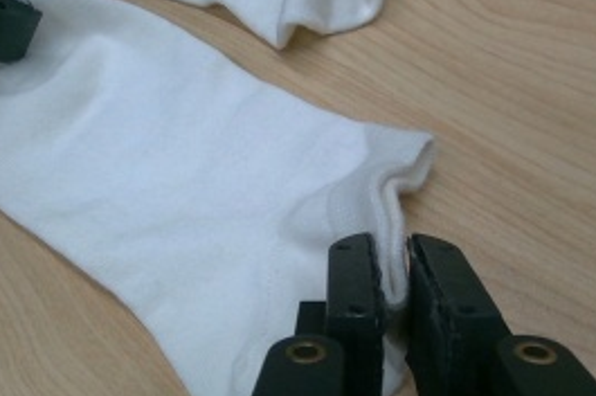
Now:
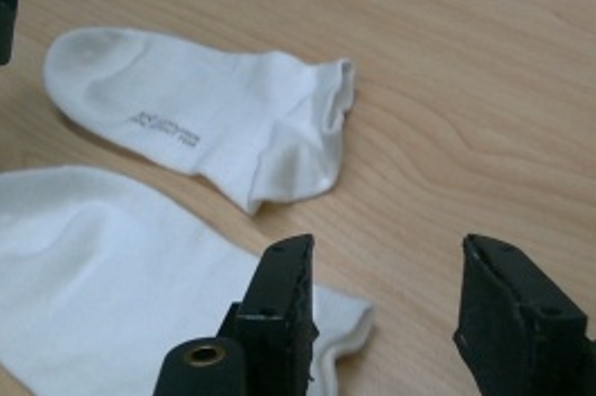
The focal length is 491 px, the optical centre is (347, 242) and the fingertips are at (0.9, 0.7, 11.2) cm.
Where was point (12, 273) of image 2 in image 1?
[3, 112]
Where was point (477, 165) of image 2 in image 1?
out of view
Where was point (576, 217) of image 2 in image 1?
out of view
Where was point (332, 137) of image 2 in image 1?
out of view
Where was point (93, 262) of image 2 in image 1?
[96, 101]
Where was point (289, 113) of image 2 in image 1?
out of view
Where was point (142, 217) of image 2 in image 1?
[150, 51]
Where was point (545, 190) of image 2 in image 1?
out of view
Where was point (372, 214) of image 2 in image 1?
[423, 48]
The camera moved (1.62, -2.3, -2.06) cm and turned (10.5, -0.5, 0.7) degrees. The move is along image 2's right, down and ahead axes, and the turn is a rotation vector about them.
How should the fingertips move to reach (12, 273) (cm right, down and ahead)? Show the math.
In image 1: (3, 112)
Lens distortion: small
Corrected for the turn = (3, 112) rotated by (-10.5, 0.5, -0.7) degrees = (18, 209)
Disparity in y = 209 - 273 = -64 px
Pixels from centre = 209 - 242 = -33 px
Depth = (focal length · move down - pixels from centre · move ahead) / disparity = (491 · (-2.3) - (-33) · (-2.06)) / (-64) = (-1129.3 - 67.98) / (-64) = -1197.28 / (-64) = 18.7 cm
Right of the camera ≈ -12.9 cm
Down from the camera ≈ 1.2 cm
From the fingertips = (right, down, depth) - fingertips = (-12.9, 1.2, 18.7) - (0.9, 0.7, 11.2) = (-13.8, 0.5, 7.5) cm
Between the fingers? no
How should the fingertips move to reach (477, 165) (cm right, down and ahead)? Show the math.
In image 1: out of view, so can't triangulate
Depth ≈ 19.7 cm
Right of the camera = (x - centre x) · depth / focal length = (477 - 347) · 19.7 / 491 = 5.2 cm
Down from the camera = (y - centre y) · depth / focal length = (165 - 242) · 19.7 / 491 = -3.1 cm
From the fingertips = (right, down, depth) - fingertips = (5.2, -3.1, 19.7) - (0.9, 0.7, 11.2) = (4.3, -3.8, 8.5) cm
Between the fingers? no
